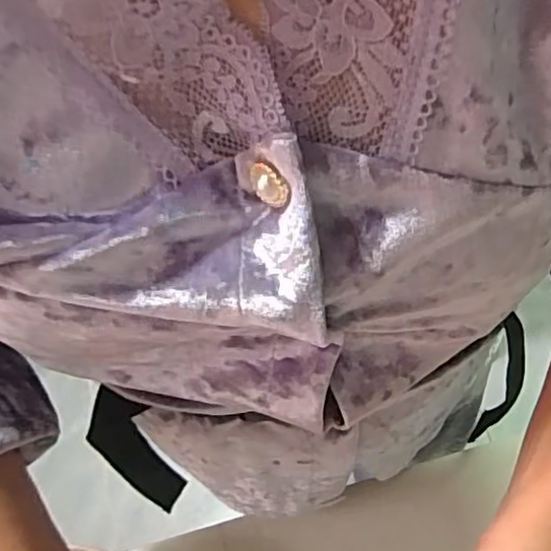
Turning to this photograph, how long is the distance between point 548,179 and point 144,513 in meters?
1.157

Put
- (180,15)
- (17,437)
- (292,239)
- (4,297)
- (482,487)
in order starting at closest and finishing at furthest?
(180,15) → (292,239) → (4,297) → (17,437) → (482,487)

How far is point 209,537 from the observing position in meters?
0.518

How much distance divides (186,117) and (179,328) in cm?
7.8

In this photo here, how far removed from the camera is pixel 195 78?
0.705 feet

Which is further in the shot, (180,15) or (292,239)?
(292,239)

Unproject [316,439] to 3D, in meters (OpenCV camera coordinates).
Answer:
(0.024, 0.102, 0.388)

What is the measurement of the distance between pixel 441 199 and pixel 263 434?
0.726ft

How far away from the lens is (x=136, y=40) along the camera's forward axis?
0.203m

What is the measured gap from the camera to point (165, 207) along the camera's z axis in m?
0.225

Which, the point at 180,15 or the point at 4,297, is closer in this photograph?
the point at 180,15

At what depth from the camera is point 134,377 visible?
307 mm

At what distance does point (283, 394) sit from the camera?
285 mm

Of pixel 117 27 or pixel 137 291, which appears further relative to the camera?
pixel 137 291

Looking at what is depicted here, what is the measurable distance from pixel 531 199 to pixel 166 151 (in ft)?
0.404

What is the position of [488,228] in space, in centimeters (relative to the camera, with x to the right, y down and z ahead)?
(7.8, -1.7, 23.3)

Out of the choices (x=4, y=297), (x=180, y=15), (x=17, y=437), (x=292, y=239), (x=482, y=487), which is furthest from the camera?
(x=482, y=487)

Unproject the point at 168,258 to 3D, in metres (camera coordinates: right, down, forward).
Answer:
(-0.034, -0.003, 0.234)

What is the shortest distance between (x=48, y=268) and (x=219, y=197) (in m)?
0.059

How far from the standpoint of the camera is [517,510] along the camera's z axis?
10.14 inches

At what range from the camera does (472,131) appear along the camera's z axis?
0.680 feet

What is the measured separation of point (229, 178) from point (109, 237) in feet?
0.140

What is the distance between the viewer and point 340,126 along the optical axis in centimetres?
21.3
